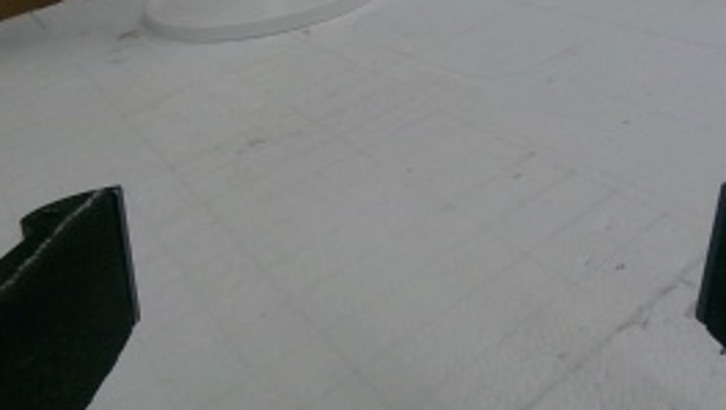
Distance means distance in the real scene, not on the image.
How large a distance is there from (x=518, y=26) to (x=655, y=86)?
102mm

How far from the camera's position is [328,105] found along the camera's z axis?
0.308 metres

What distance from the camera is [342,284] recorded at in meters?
0.205

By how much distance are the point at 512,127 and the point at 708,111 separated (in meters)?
0.082

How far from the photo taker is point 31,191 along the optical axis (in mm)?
285

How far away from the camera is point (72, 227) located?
75 millimetres

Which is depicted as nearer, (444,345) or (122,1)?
(444,345)

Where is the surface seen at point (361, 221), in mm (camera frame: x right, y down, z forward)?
(-1, 6, 231)

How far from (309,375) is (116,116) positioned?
0.230 m

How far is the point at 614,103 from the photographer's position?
273mm

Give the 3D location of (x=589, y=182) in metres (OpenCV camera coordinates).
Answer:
(0.087, -0.009, 0.231)

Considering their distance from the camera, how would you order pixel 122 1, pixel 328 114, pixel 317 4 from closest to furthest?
pixel 328 114 → pixel 317 4 → pixel 122 1

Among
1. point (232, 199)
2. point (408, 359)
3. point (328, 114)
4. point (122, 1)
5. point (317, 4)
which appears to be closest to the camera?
point (408, 359)

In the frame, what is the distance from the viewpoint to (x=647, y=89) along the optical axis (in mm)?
279

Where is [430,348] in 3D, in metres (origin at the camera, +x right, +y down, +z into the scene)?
(0.020, 0.042, 0.179)

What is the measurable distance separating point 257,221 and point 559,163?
0.407 ft

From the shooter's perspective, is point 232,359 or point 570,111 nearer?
point 232,359

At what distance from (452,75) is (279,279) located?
0.528 ft

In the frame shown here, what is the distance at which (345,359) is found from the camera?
180 mm

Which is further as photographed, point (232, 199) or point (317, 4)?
point (317, 4)

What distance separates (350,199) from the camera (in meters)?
0.242

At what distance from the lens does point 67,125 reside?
1.128ft

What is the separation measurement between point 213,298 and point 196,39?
26.8cm
